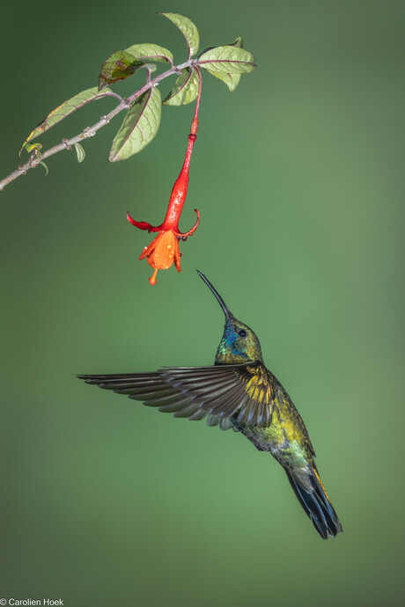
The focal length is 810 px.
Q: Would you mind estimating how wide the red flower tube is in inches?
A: 1.0
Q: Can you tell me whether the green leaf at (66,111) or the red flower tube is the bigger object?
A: red flower tube
